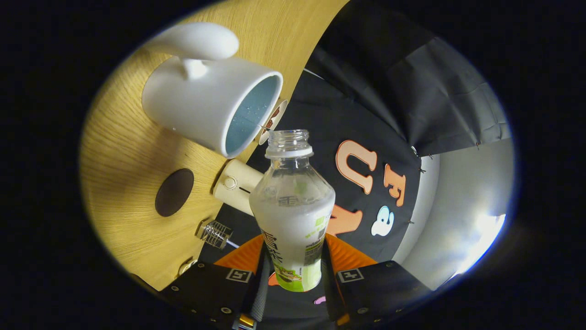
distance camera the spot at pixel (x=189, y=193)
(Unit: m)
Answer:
Approximately 0.213 meters.
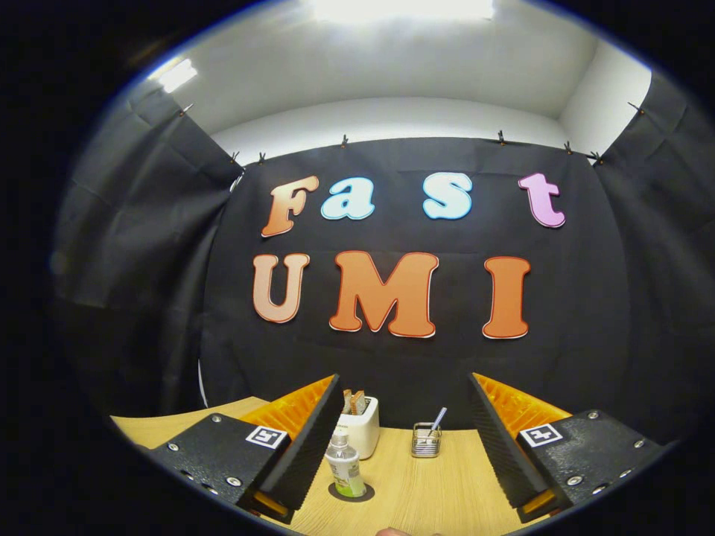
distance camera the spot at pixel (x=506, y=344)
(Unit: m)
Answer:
Approximately 0.583 meters.
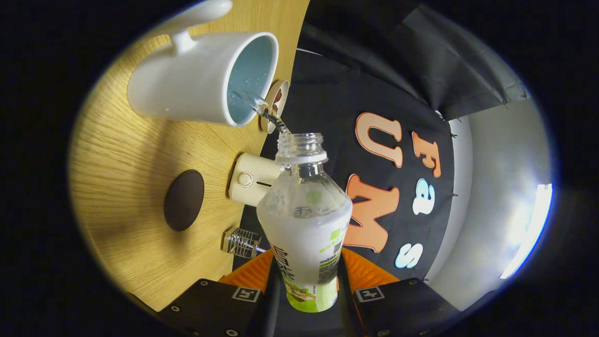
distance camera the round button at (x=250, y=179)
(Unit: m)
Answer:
Approximately 0.321 meters.
